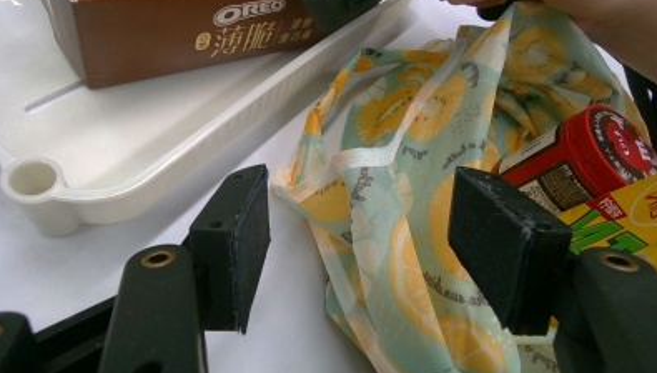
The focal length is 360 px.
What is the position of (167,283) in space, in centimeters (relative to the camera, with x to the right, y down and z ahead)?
(-2.7, 1.6, 6.0)

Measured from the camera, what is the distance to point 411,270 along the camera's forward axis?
0.420 feet

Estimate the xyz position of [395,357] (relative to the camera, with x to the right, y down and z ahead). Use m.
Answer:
(0.023, 0.060, 0.126)

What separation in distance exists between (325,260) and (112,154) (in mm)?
111

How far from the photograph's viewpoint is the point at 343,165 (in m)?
0.14

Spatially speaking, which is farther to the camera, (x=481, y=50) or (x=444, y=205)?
(x=481, y=50)

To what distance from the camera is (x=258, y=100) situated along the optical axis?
173 millimetres

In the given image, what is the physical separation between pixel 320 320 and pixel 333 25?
6.40 inches

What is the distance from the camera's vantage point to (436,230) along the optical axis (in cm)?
14.8

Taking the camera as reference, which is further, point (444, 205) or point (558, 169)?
point (558, 169)

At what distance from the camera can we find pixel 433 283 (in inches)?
5.45

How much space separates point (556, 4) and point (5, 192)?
11.58 inches

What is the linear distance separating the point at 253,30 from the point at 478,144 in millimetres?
134

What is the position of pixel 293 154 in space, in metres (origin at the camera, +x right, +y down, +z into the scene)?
(-0.020, -0.019, 0.207)

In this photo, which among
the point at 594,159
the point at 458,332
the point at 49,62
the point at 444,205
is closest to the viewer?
the point at 458,332

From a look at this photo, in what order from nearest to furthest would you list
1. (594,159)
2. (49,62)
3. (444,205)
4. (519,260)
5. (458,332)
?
(519,260) → (458,332) → (444,205) → (49,62) → (594,159)

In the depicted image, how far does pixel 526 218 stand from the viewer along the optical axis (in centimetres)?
7.4

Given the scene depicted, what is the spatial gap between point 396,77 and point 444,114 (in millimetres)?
57

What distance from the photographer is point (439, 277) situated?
138 mm

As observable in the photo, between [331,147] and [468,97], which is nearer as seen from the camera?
[468,97]

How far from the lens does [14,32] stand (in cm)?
17.3

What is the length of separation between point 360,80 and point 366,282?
15.2 centimetres

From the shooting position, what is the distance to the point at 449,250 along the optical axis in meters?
0.14
